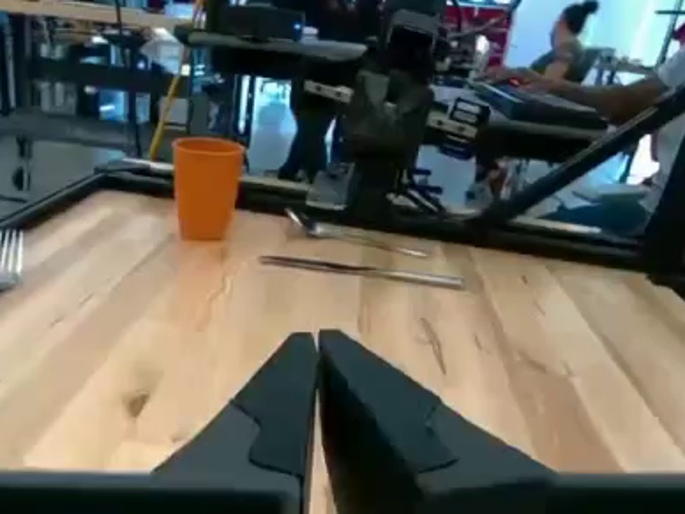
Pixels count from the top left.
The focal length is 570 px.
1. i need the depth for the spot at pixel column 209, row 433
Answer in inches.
around 2.5in
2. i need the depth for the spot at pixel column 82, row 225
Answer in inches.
around 22.7in
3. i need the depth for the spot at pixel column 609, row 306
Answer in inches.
around 23.3in
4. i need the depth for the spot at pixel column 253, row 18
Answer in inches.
around 23.3in
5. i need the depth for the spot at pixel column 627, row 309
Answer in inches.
around 23.2in
